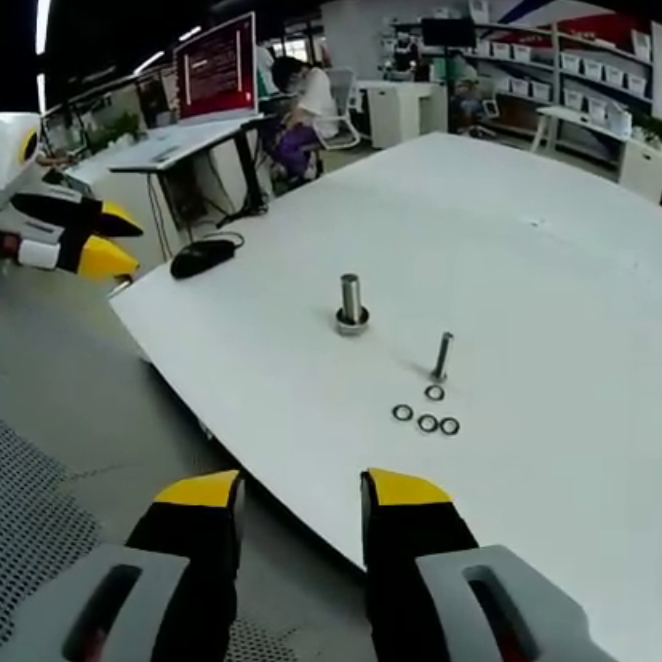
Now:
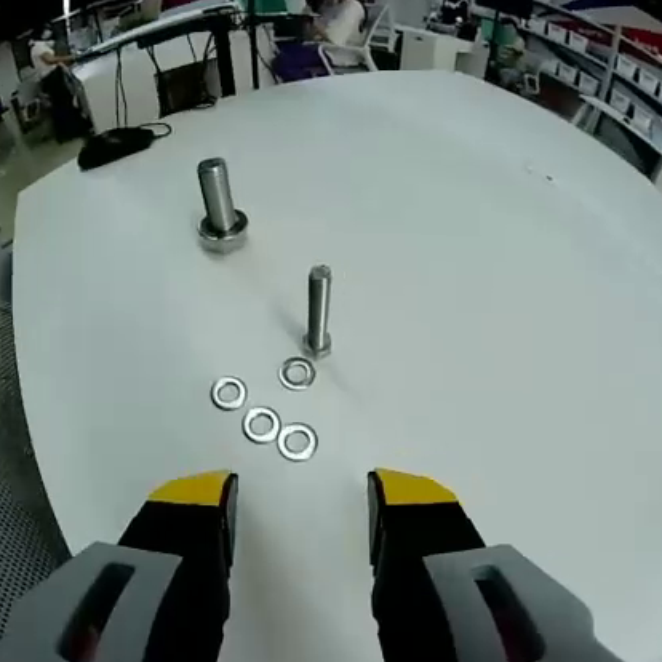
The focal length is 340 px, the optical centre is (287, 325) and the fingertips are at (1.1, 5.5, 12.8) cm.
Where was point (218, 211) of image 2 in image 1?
[352, 309]
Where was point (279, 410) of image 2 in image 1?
[433, 413]
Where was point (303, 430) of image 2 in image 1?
[451, 421]
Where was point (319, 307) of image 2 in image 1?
[445, 355]
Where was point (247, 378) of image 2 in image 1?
[408, 402]
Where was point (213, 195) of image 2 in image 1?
[350, 299]
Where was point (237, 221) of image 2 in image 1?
[362, 313]
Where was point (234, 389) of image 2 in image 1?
[405, 408]
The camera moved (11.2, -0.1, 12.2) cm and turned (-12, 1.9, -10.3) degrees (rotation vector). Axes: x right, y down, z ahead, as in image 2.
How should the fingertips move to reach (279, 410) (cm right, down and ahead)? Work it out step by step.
Same point in image 1: (433, 413)
Lens distortion: too large to triangulate
Estimated depth ~ 16.4 cm
Right of the camera = (x - centre x) * depth / focal length = (279 - 287) * 16.4 / 340 = -0.4 cm
Down from the camera = (y - centre y) * depth / focal length = (410 - 325) * 16.4 / 340 = 4.1 cm
Offset = (right, down, depth) - fingertips = (-0.4, 4.1, 16.4) - (1.1, 5.5, 12.8) = (-1.5, -1.4, 3.6) cm
If I closed now, would that point be between the fingertips? no
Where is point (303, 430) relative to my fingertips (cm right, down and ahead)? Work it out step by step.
Same point in image 1: (451, 421)
Lens distortion: too large to triangulate
Estimated depth ~ 15.7 cm
Right of the camera ~ 0.8 cm
Down from the camera ~ 5.0 cm
Offset = (right, down, depth) - fingertips = (0.8, 5.0, 15.7) - (1.1, 5.5, 12.8) = (-0.3, -0.5, 2.9) cm
If I closed now, would that point be between the fingertips? no
